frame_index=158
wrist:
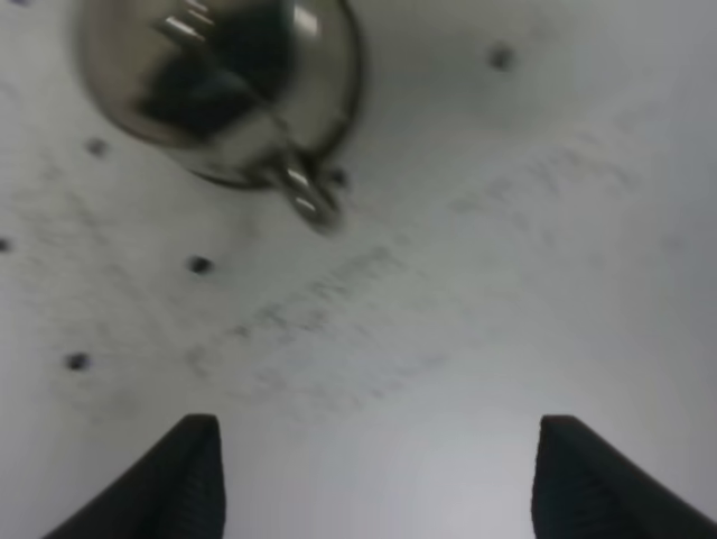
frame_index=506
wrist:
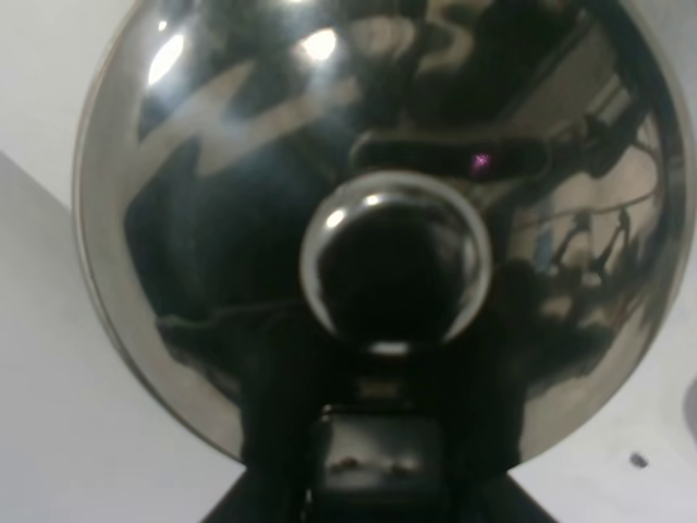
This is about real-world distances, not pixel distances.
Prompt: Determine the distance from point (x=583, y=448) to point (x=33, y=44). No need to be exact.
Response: That's roughly 31 centimeters.

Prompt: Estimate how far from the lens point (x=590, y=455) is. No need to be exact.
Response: Point (x=590, y=455) sits about 32 centimeters away.

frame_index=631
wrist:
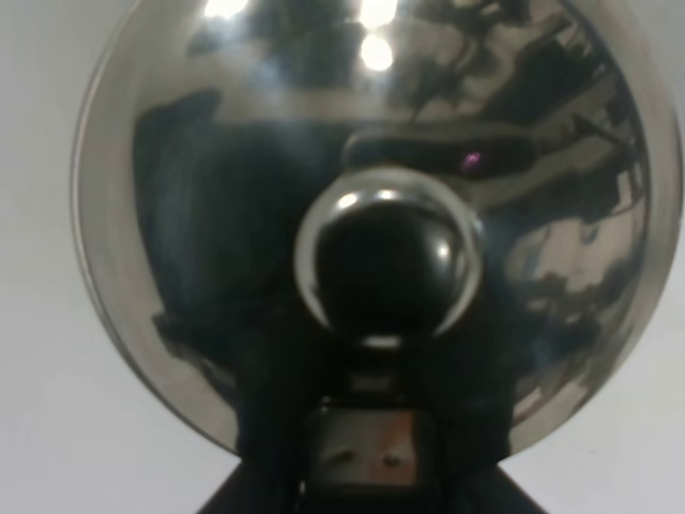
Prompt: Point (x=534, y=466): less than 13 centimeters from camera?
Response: No

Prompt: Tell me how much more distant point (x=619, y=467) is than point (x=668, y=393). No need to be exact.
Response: The gap is 4 centimeters.

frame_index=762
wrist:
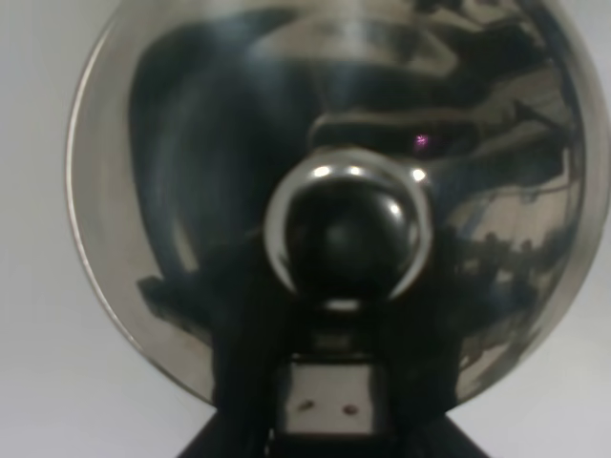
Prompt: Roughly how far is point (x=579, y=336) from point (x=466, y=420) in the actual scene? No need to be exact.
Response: About 8 centimeters, straight-line.

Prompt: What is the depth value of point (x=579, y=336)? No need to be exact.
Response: Point (x=579, y=336) sits about 23 centimeters away.

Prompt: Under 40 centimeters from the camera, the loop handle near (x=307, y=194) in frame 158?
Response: Yes

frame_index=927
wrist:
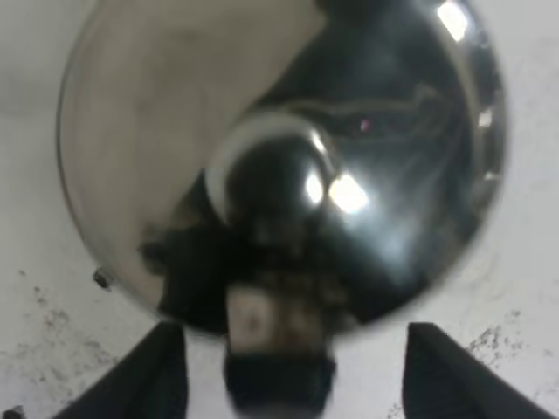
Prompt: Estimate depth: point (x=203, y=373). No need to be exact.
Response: Roughly 19 centimeters from the viewpoint.

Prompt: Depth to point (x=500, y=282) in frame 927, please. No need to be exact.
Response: That's 18 centimeters.

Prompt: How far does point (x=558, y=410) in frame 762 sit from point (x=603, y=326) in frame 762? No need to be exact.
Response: It comes to 5 centimeters.

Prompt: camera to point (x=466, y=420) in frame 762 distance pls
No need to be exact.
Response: Its depth is about 28 centimeters.

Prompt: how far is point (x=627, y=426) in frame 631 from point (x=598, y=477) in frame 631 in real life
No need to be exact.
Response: About 4 centimeters.

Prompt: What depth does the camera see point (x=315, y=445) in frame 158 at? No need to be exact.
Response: Depth: 30 centimeters.

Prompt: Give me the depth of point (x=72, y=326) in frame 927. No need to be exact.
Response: About 19 centimeters from the camera.

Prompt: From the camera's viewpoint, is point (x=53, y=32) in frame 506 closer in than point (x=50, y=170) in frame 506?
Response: Yes

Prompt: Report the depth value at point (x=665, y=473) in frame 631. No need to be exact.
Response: Approximately 26 centimeters.

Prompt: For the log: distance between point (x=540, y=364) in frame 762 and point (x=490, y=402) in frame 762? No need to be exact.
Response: Roughly 4 centimeters.

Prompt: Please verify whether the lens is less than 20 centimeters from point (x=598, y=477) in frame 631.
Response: No

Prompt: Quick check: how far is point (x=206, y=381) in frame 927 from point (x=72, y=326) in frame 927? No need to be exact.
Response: They're about 5 centimeters apart.

